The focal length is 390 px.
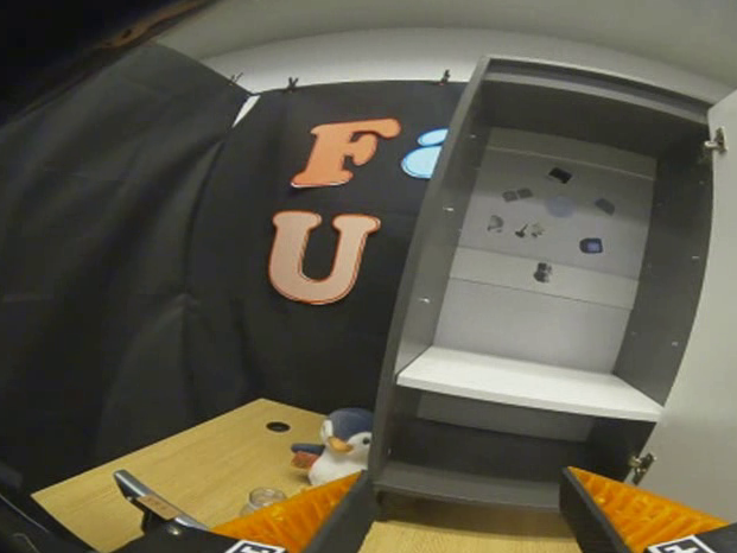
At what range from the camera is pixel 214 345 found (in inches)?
44.37

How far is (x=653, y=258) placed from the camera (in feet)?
1.863

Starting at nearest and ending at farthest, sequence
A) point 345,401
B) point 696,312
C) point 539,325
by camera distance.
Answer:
point 696,312
point 539,325
point 345,401

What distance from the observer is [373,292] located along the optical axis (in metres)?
1.001

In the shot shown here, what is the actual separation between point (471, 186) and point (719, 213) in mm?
476

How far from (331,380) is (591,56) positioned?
1679 millimetres

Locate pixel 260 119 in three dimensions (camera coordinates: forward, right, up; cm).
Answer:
(116.4, -39.7, 61.0)

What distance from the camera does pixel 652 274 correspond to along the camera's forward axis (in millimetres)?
558

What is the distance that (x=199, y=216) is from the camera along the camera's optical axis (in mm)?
1165

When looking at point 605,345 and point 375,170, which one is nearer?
point 605,345

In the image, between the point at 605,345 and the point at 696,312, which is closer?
the point at 696,312

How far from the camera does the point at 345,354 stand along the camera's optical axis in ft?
3.331

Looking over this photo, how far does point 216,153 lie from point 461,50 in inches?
36.85

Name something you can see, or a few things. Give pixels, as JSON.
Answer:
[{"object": "cabinet", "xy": [533, 382]}, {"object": "plush penguin", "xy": [345, 443]}]

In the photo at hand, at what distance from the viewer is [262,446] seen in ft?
2.339

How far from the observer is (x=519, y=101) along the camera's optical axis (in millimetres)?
586

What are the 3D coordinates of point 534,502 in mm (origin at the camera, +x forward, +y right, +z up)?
(435, 237, -390)

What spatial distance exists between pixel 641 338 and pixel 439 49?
1268 millimetres
